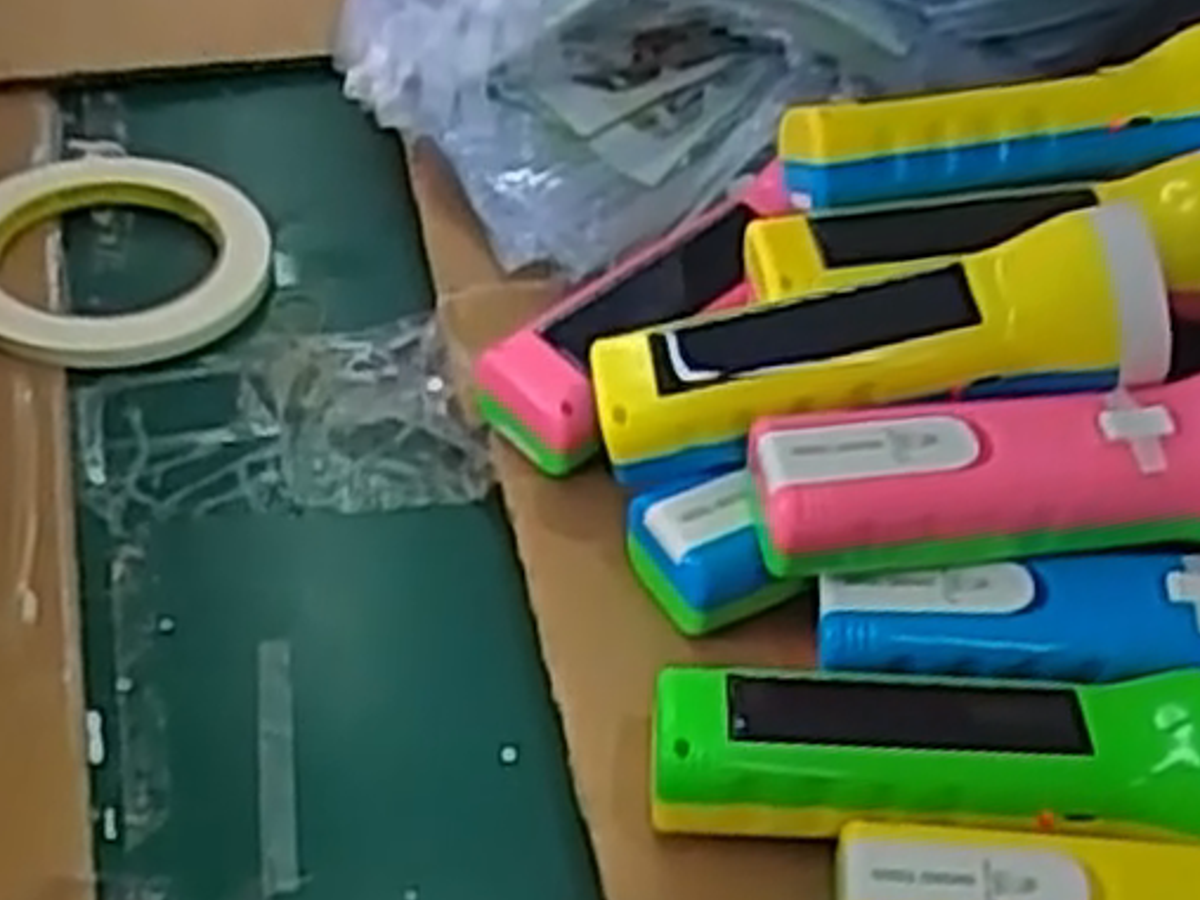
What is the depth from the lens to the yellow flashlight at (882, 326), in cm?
48.6
